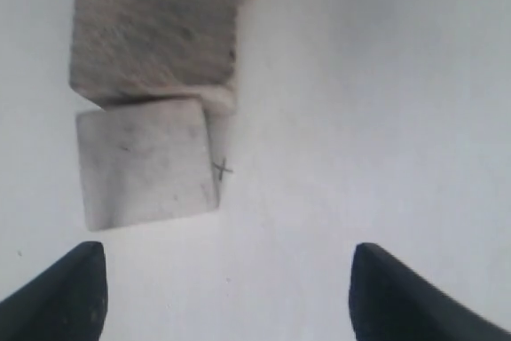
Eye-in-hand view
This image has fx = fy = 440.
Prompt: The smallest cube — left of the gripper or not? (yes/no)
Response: Yes

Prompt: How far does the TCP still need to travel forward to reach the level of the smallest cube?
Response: 2.4 cm ahead.

